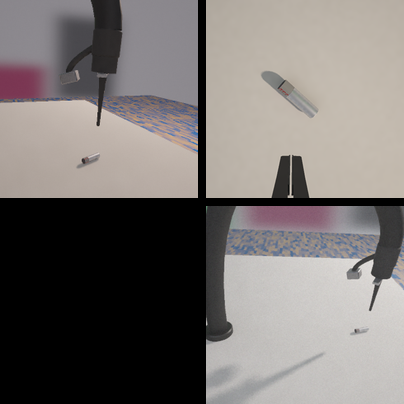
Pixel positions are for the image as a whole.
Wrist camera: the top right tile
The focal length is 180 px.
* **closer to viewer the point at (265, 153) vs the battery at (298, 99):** battery at (298, 99)
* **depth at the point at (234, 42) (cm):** 18
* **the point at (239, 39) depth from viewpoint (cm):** 18
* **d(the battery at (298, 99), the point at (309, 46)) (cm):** 6
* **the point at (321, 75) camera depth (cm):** 20
